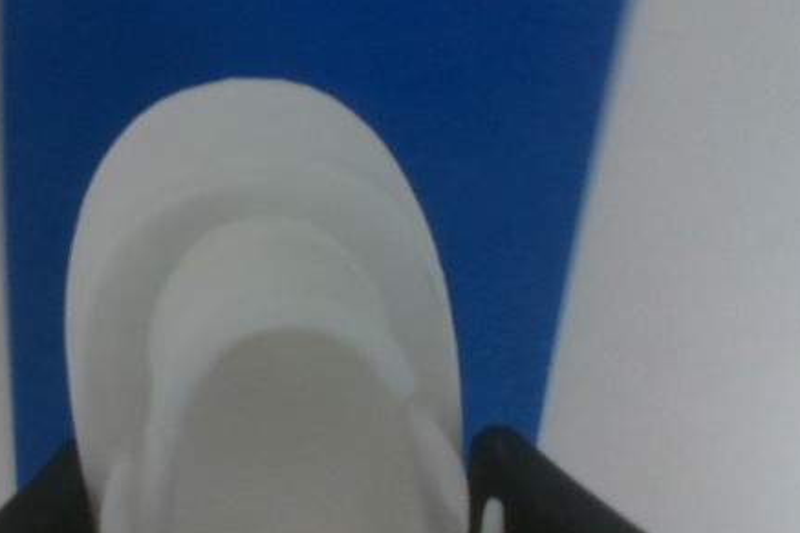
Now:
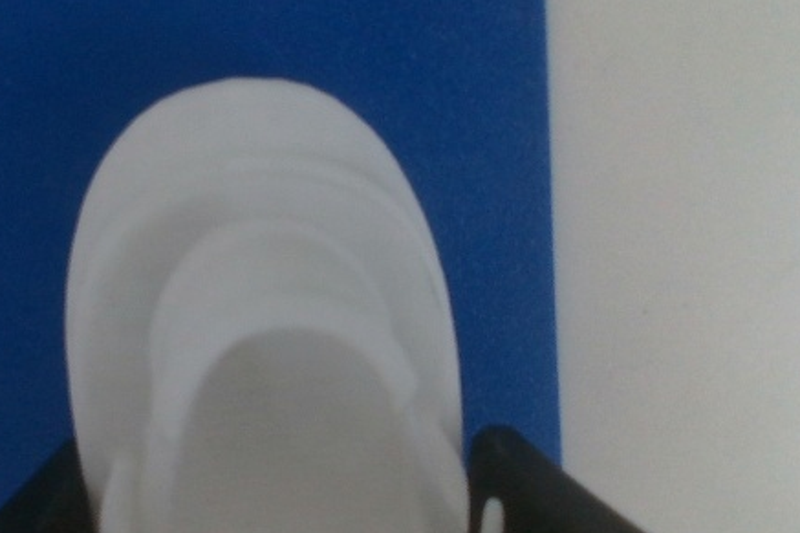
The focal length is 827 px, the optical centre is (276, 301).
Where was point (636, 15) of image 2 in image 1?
[694, 4]
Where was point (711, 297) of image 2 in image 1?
[703, 258]
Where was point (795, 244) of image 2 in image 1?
[782, 226]
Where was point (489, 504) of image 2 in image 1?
on the gripper
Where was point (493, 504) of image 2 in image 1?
on the gripper
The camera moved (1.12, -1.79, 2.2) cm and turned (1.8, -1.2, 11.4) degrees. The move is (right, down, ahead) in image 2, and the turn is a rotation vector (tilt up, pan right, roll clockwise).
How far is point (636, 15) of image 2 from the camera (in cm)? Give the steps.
Match in image 1: (694, 4)
Lens distortion: small
Corrected for the turn = (694, 4) rotated by (-1.8, 1.2, -11.4) degrees = (646, -48)
Disparity in y = -48 - 15 = -63 px
Pixels from centre = -48 - 301 = -349 px
Depth = (focal length * move down - pixels from centre * move ahead) / disparity = (827 * (-1.79) - (-349) * 2.2) / (-63) = (-1480.33 - (-767.8)) / (-63) = -712.53 / (-63) = 11.3 cm
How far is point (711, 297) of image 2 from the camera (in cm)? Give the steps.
Match in image 1: (703, 258)
Lens distortion: small
Corrected for the turn = (703, 258) rotated by (-1.8, 1.2, -11.4) degrees = (709, 198)
Disparity in y = 198 - 297 = -99 px
Pixels from centre = 198 - 301 = -103 px
Depth = (focal length * move down - pixels from centre * move ahead) / disparity = (827 * (-1.79) - (-103) * 2.2) / (-99) = (-1480.33 - (-226.6)) / (-99) = -1253.73 / (-99) = 12.7 cm
